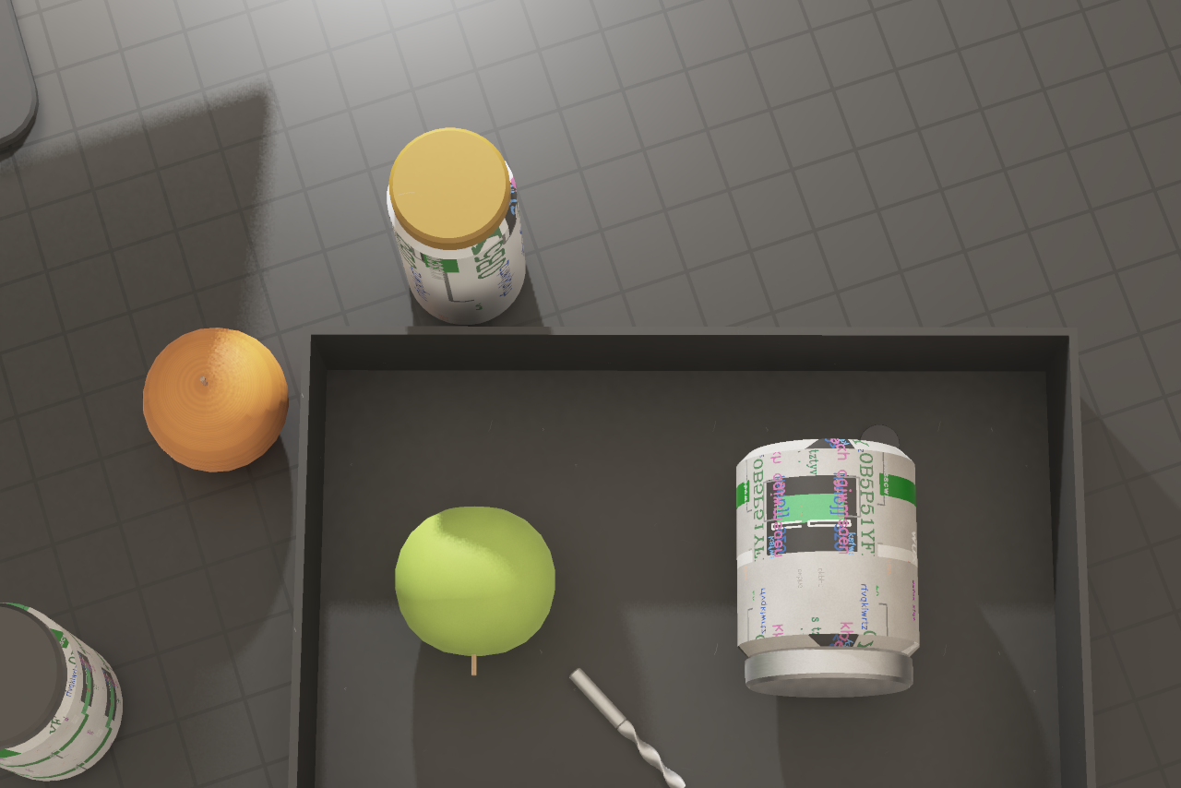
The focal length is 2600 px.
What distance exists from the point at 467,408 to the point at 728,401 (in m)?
0.135

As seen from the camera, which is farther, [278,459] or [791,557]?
[278,459]

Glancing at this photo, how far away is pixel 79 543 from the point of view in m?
1.328

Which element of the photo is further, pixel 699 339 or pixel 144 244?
pixel 144 244

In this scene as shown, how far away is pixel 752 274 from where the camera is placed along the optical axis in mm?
1358

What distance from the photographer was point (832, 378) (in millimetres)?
1341

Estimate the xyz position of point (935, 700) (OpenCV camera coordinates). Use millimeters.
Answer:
(173, 154, 1302)

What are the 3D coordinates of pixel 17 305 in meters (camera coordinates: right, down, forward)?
(-0.300, -0.046, 1.358)

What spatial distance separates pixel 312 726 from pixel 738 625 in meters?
0.217

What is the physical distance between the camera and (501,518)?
1.261 meters

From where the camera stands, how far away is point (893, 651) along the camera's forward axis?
123.6cm

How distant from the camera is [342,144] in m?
1.377

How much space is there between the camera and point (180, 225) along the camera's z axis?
4.488 ft

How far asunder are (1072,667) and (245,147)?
19.97 inches

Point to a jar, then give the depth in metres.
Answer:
(827, 568), 1.229 metres

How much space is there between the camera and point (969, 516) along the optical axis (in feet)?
4.342

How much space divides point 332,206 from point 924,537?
1.162 feet
